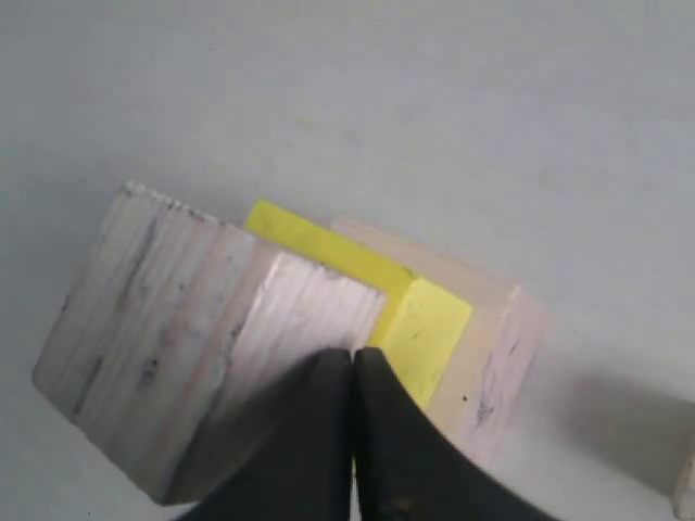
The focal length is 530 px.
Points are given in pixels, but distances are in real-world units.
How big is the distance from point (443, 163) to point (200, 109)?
0.661 feet

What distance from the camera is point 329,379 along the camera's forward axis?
0.327 feet

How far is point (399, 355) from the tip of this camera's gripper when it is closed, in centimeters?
3.0

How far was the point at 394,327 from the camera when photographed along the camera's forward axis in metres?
0.138

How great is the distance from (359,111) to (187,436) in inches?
10.27

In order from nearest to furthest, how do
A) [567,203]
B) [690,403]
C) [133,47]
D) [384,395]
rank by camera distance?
[384,395] < [690,403] < [567,203] < [133,47]

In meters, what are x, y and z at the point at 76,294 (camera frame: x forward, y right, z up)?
(0.118, -0.059, -0.012)

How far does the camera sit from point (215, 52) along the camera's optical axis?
0.405 meters

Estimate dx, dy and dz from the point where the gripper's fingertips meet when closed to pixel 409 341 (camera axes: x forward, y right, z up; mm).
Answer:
(29, 16, 5)

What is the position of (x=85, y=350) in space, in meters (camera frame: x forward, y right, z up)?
(0.113, -0.054, -0.023)

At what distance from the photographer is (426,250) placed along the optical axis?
202mm

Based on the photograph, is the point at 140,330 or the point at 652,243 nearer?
the point at 140,330

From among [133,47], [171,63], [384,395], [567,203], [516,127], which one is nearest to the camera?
[384,395]

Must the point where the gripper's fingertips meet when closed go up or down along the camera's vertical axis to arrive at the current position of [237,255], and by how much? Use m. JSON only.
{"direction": "up", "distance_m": 0.031}

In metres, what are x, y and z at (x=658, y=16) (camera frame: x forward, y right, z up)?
(0.256, 0.149, 0.106)

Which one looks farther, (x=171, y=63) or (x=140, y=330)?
(x=171, y=63)

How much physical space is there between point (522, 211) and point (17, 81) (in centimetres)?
51.2

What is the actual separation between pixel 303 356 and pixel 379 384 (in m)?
0.022

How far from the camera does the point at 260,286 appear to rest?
0.096 meters

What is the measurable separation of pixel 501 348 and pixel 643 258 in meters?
0.093

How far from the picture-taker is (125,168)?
425 millimetres

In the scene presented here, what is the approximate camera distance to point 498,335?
0.181 metres

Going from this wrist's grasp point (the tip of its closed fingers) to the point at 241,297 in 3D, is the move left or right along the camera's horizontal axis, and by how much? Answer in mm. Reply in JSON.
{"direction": "left", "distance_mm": 20}

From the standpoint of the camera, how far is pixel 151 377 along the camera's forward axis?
103 mm

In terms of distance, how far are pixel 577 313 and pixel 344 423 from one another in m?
0.184

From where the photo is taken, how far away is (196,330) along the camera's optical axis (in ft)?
0.328
